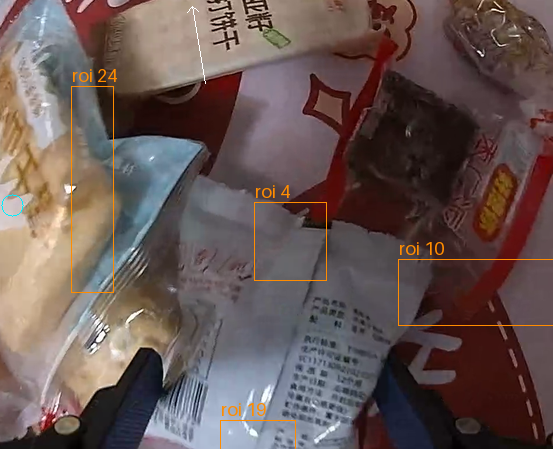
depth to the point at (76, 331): 11.2cm
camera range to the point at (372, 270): 10.6cm
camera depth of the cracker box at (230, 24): 12.8cm
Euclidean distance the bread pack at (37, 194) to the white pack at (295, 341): 9.0cm
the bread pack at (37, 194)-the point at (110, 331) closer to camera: The bread pack at (37, 194)
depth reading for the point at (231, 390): 9.5cm
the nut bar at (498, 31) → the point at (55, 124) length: 15.2cm
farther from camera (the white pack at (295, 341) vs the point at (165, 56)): The point at (165, 56)
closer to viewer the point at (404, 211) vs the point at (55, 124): The point at (55, 124)
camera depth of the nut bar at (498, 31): 9.8cm
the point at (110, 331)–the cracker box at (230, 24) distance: 12.9cm
